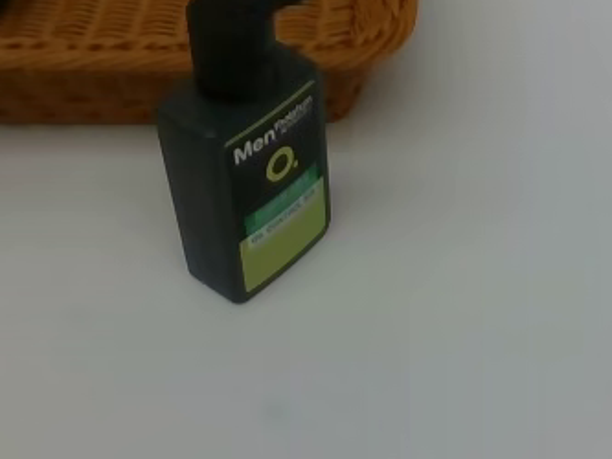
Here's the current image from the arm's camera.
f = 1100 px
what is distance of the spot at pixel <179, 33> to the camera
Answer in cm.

63 centimetres

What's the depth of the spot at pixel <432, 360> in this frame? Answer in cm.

47 centimetres

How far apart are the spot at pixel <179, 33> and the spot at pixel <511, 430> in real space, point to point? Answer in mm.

307 millimetres

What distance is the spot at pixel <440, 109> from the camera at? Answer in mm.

570 millimetres

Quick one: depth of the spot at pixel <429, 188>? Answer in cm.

53 centimetres

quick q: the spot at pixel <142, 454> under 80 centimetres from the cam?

yes

